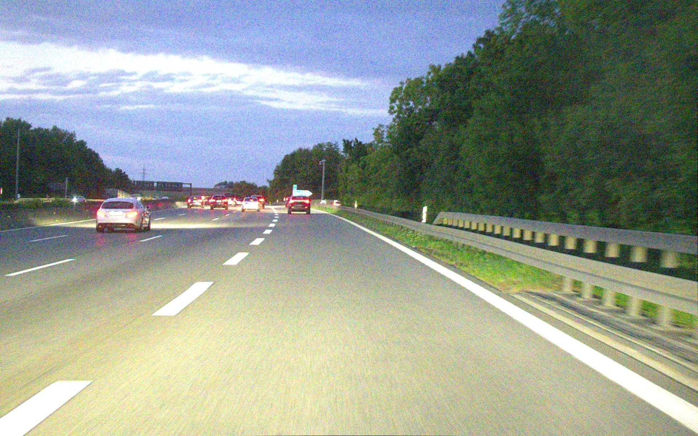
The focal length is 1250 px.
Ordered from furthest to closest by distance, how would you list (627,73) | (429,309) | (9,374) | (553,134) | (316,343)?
(553,134) → (627,73) → (429,309) → (316,343) → (9,374)

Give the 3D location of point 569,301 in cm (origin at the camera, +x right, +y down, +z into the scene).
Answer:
(323, 127, 1811)

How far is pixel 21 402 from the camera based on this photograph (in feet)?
30.6

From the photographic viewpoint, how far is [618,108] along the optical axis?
32.0 metres

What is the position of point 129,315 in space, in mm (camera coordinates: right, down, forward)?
(-2800, 1303, 16079)

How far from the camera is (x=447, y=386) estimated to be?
1023 centimetres

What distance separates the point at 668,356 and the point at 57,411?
18.8 feet

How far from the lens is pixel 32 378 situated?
1056 centimetres

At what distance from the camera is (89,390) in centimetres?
986

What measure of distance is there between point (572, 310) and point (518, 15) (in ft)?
103

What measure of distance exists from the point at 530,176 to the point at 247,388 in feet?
88.2

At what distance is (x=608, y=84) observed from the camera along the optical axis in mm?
34576

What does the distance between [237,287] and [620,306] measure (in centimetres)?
688

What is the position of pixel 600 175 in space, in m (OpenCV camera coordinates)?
(6.62, -0.98, 32.51)

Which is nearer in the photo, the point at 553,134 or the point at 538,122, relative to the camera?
the point at 553,134

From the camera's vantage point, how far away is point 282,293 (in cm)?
1962

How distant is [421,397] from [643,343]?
3740 mm

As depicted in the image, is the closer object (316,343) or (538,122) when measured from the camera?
(316,343)

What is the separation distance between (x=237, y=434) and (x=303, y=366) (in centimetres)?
318

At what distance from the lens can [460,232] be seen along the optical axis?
33.0 metres

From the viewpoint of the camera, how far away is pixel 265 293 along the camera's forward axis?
19.6 metres

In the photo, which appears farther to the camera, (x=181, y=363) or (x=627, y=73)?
(x=627, y=73)

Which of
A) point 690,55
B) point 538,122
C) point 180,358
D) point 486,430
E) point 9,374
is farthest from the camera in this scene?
point 538,122
